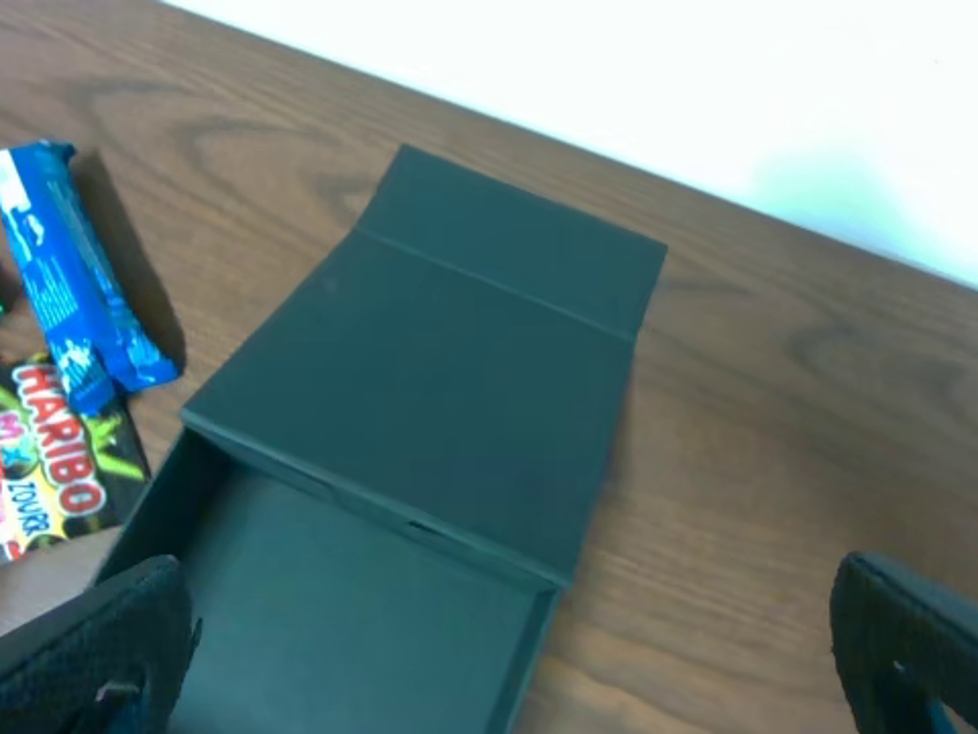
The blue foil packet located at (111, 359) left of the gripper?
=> Yes
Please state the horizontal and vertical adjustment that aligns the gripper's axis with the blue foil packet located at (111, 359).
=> 226 millimetres left, 83 millimetres down
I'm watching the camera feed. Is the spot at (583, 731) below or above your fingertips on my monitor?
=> Below
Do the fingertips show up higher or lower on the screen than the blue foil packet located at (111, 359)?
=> Lower
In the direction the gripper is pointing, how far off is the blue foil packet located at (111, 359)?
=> 271 millimetres
